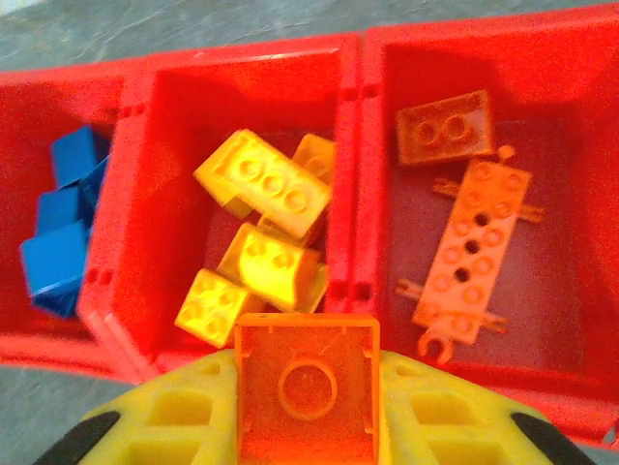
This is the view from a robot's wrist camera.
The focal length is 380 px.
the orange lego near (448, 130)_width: 3.3 cm.
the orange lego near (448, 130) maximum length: 4.9 cm.
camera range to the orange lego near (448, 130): 20.6 cm.
